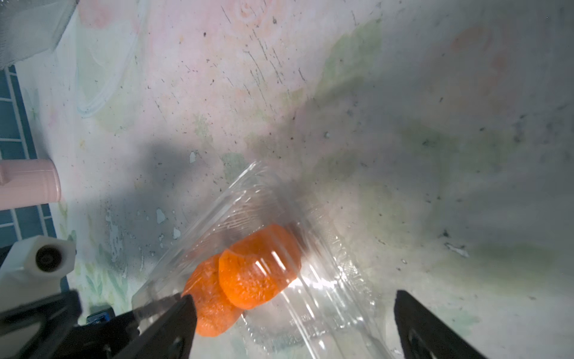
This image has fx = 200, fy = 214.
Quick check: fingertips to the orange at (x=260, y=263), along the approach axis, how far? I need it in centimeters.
3.8 cm
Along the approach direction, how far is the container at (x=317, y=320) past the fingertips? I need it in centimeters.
3.7 cm
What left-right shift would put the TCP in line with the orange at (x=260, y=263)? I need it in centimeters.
left 2.0 cm
